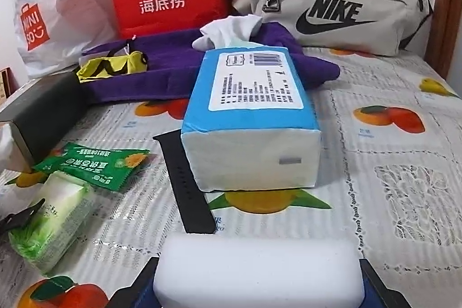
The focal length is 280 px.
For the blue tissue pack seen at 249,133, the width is 86 mm.
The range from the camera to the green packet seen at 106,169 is 215 mm.
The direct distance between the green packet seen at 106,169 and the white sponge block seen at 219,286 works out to 176 mm.
